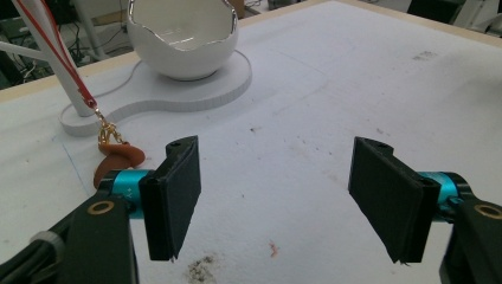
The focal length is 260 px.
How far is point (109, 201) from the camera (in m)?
0.069
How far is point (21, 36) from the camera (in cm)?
126.7
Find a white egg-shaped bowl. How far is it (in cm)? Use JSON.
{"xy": [184, 31], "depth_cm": 37.1}
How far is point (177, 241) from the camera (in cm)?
7.7
